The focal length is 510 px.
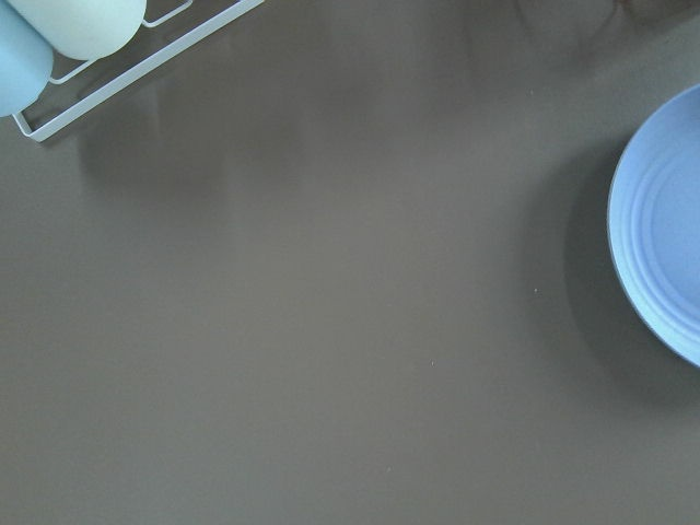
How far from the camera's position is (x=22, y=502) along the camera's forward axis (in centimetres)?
39.0

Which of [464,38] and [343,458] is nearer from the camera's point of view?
[343,458]

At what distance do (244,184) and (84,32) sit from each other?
0.145m

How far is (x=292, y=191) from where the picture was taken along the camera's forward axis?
0.403m

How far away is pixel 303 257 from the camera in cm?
39.8

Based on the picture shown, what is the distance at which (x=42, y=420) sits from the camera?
0.395 meters

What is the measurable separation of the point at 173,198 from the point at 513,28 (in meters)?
0.304

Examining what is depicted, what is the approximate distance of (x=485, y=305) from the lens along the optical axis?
389mm

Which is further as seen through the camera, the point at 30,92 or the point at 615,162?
the point at 615,162

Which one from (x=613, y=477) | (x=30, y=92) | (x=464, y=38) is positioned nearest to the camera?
(x=30, y=92)

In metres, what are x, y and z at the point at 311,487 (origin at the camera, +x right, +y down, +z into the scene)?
(-0.030, 0.166, 0.382)

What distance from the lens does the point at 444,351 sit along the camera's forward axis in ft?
1.269

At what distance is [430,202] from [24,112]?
0.342 m

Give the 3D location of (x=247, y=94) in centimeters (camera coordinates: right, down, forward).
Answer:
(-8.3, -13.8, 41.1)

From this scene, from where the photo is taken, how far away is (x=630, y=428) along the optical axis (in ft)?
1.235

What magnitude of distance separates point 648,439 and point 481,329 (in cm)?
14.5

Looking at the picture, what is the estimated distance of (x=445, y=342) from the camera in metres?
0.387

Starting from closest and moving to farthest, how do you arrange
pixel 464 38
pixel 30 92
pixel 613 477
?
1. pixel 30 92
2. pixel 613 477
3. pixel 464 38

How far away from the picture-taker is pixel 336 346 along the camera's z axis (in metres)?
0.390

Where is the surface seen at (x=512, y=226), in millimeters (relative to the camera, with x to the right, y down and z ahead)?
(125, -30, 393)

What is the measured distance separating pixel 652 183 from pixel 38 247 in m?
0.482

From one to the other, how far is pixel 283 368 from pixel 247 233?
0.109 meters
